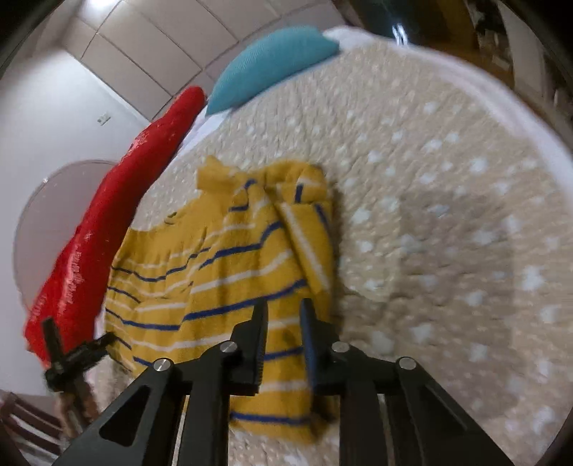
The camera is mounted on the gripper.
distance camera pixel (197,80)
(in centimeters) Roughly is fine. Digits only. 152
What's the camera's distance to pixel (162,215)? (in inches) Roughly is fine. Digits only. 18
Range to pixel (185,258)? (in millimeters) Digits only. 234
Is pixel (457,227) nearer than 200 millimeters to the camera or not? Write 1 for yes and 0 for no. 1
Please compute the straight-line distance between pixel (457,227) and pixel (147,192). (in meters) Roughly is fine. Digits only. 0.79
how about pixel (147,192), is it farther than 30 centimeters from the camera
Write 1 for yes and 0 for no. 1
